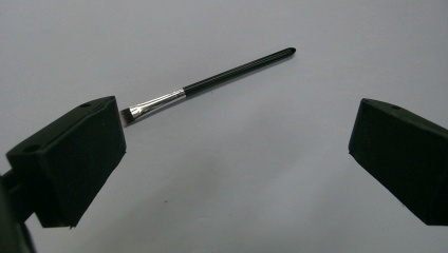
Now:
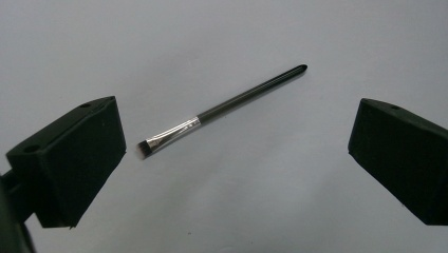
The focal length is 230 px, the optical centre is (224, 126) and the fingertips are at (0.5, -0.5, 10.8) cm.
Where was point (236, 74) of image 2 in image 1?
[224, 53]
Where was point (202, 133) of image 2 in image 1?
[187, 106]
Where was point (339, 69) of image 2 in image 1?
[328, 54]
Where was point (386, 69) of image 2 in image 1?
[375, 58]
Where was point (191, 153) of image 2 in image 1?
[174, 123]
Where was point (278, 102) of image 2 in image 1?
[265, 81]
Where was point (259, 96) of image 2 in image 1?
[246, 74]
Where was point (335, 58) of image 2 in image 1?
[324, 44]
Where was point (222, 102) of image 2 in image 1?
[209, 77]
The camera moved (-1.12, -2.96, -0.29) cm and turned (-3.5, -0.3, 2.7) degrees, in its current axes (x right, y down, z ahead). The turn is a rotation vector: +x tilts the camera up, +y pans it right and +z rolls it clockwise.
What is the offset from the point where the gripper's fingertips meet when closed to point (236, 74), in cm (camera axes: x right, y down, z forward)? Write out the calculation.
Same point in image 1: (224, 53)
Lens distortion: small
Without the rotation = (224, 53) rotated by (3.5, 0.3, -2.7) degrees = (221, 37)
Parallax in y = 37 − 74 = -37 px
Pixels from centre = 37 − 126 = -89 px
Depth = (focal length × move down − pixels from centre × move ahead) / parallax = (230 × (-2.96) − (-89) × (-0.29)) / (-37) = (-680.8 − 25.81) / (-37) = -706.61 / (-37) = 19.1 cm
Right of the camera = (x − centre x) × depth / focal length = (236 − 224) × 19.1 / 230 = 1.0 cm
Down from the camera = (y − centre y) × depth / focal length = (74 − 126) × 19.1 / 230 = -4.3 cm
Offset = (right, down, depth) − fingertips = (1.0, -4.3, 19.1) − (0.5, -0.5, 10.8) = (0.5, -3.8, 8.3) cm
Is that point where the fingertips would close? no
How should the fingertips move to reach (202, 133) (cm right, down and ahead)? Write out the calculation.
Same point in image 1: (187, 106)
Lens distortion: small
Without the rotation = (187, 106) rotated by (3.5, 0.3, -2.7) degrees = (187, 94)
Parallax in y = 94 − 133 = -39 px
Pixels from centre = 94 − 126 = -32 px
Depth = (focal length × move down − pixels from centre × move ahead) / parallax = (230 × (-2.96) − (-32) × (-0.29)) / (-39) = (-680.8 − 9.28) / (-39) = -690.08 / (-39) = 17.7 cm
Right of the camera = (x − centre x) × depth / focal length = (202 − 224) × 17.7 / 230 = -1.7 cm
Down from the camera = (y − centre y) × depth / focal length = (133 − 126) × 17.7 / 230 = 0.5 cm
Offset = (right, down, depth) − fingertips = (-1.7, 0.5, 17.7) − (0.5, -0.5, 10.8) = (-2.2, 1.0, 6.9) cm
Is that point where the fingertips would close? no
